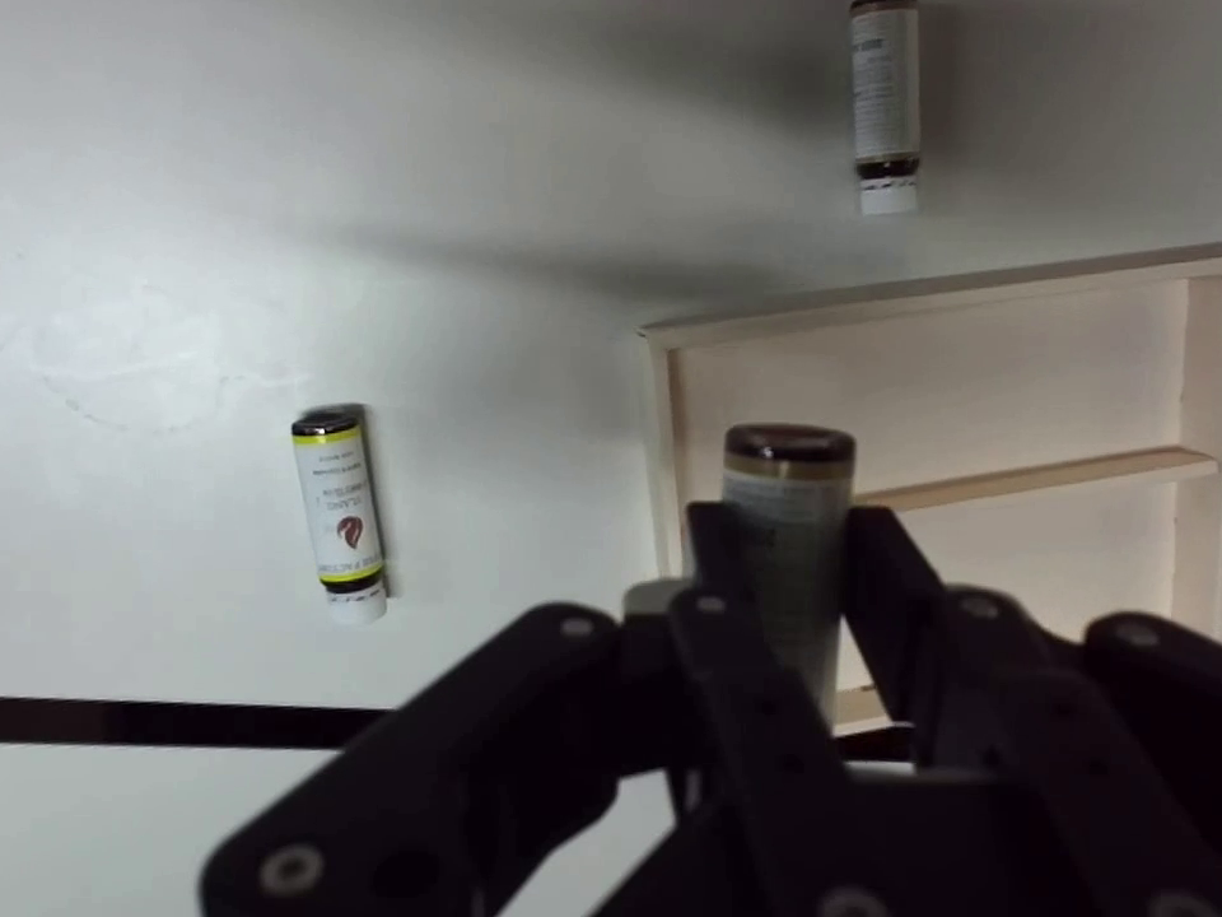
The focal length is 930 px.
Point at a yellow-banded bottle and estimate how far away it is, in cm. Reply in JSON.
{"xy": [339, 508], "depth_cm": 34.3}
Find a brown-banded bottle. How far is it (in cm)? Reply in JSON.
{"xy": [886, 96], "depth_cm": 35.0}
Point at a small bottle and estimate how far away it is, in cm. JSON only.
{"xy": [786, 586], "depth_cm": 16.2}
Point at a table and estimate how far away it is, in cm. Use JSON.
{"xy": [124, 280], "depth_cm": 32.8}
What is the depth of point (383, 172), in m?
0.34
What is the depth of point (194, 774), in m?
0.38
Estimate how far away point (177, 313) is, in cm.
33.4
